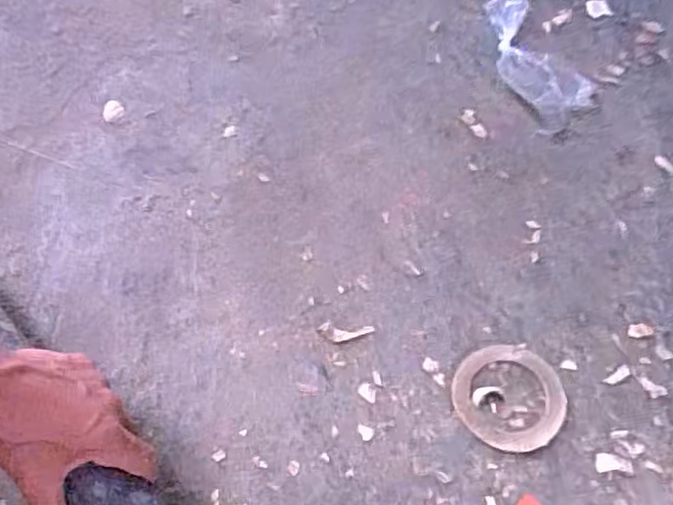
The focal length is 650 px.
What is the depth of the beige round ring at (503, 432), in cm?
56.4
